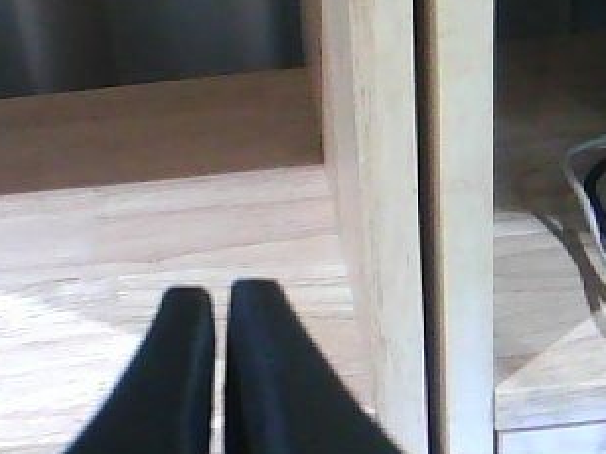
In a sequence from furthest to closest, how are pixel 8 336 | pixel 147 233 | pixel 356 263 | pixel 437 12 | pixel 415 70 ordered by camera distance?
pixel 147 233
pixel 8 336
pixel 356 263
pixel 415 70
pixel 437 12

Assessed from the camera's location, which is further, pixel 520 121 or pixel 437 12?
pixel 520 121

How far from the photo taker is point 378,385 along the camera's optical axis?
1.124 ft

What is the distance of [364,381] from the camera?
1.164 feet

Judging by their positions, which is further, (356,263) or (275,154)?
(275,154)

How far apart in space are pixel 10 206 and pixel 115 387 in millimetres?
410

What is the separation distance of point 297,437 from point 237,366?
0.016 meters

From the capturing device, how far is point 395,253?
311 mm

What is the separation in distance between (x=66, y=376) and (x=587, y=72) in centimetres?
34.9

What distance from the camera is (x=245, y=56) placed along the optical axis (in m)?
0.669

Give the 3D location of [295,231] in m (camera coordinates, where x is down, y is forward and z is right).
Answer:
(0.002, 0.442, -0.004)

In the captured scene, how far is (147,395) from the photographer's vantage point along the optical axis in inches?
3.58

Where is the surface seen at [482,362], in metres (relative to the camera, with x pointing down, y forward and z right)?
(0.045, 0.348, 0.060)

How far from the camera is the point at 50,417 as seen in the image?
0.355m

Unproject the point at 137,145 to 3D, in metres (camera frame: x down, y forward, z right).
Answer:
(-0.044, 0.529, -0.091)

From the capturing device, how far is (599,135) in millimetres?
505

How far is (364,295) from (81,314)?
0.130 metres

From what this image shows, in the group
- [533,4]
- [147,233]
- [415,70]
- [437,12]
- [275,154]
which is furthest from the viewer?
[533,4]

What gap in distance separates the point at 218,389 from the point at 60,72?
0.529 metres

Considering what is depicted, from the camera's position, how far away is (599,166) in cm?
45.4

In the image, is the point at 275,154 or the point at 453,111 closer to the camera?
the point at 453,111

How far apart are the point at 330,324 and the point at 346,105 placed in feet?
0.331

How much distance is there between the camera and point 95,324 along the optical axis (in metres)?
0.397
